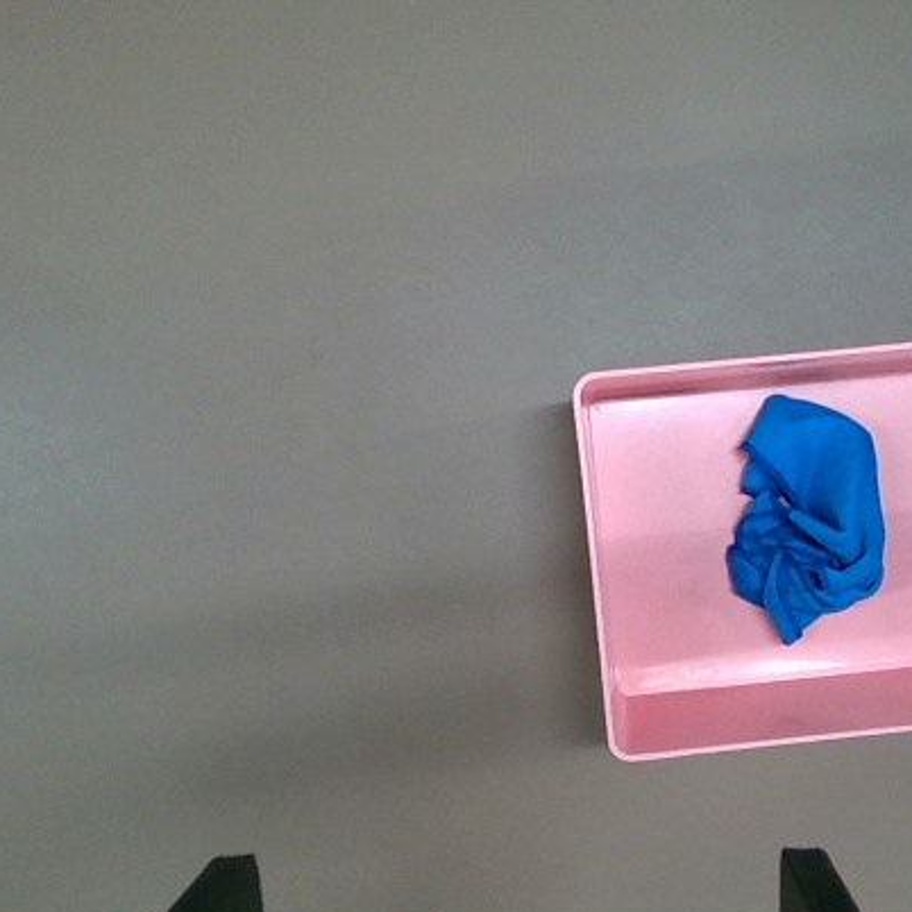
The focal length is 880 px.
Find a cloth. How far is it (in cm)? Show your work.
Position in the image: (811, 520)
Edges: (794, 639), (827, 408)
Apparent span = sqrt((827 - 794)**2 + (639 - 408)**2) = 233 px
Physical span ~ 16.2 cm
Distance = focal length * physical span / apparent span = 880 * 16.2 / 233 = 61.2 cm
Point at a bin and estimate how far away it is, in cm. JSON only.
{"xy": [620, 568], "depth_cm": 63.2}
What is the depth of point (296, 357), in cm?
61.3
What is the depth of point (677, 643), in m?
0.641
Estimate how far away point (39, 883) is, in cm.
66.5
